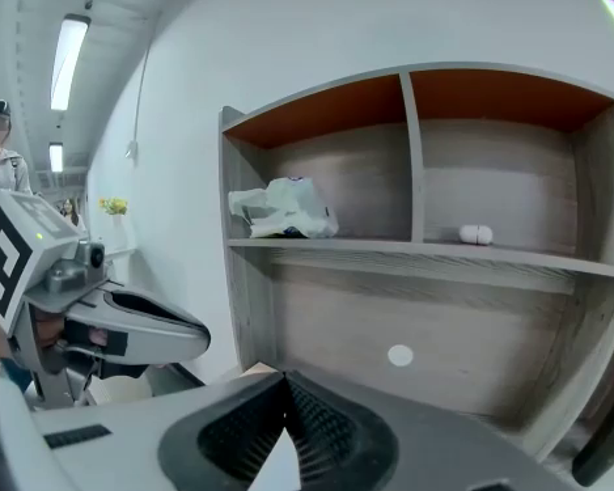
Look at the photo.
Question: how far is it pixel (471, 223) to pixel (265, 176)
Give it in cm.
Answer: 41.1 centimeters

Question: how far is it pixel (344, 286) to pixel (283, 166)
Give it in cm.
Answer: 28.8 centimeters

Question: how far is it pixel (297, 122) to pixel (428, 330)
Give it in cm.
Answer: 43.9 centimeters

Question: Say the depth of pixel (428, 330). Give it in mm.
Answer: 314 millimeters

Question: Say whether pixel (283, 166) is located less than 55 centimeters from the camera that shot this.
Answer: yes

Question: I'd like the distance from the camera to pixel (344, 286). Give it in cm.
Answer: 38.8 centimeters

